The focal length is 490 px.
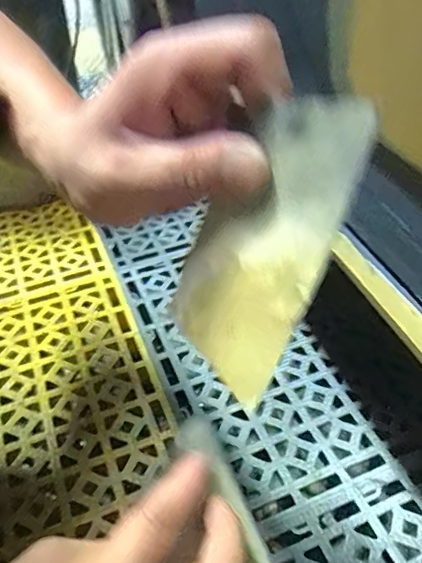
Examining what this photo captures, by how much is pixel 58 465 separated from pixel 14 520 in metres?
0.06

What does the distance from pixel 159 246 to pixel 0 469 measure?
0.37m

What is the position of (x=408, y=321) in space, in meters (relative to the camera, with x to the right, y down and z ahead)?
(0.119, 0.024, 0.290)

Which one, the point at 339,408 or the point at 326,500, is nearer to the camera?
the point at 326,500

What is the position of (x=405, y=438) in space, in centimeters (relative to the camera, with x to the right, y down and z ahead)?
(19.5, 15.7, 47.9)

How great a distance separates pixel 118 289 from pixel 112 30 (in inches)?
23.27

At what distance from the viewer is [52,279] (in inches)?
26.63

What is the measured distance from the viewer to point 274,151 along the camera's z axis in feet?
0.61

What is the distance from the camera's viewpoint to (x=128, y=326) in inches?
23.99

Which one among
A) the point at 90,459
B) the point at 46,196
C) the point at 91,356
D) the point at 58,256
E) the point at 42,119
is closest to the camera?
the point at 42,119

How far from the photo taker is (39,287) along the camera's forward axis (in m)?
0.67

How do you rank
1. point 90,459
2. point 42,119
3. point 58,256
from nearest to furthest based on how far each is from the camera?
point 42,119, point 90,459, point 58,256

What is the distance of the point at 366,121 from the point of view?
0.15 m

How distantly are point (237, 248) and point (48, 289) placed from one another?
0.51m

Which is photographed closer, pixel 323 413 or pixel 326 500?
pixel 326 500

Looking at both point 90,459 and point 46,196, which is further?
point 46,196

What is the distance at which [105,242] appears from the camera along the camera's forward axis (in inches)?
29.62

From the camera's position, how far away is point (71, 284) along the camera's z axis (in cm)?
67.2

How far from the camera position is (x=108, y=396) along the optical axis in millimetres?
532

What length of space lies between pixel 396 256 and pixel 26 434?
16.07 inches

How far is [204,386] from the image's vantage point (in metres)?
0.54

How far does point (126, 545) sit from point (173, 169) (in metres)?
0.17

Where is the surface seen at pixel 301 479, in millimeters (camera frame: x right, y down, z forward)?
(86, 188, 454)
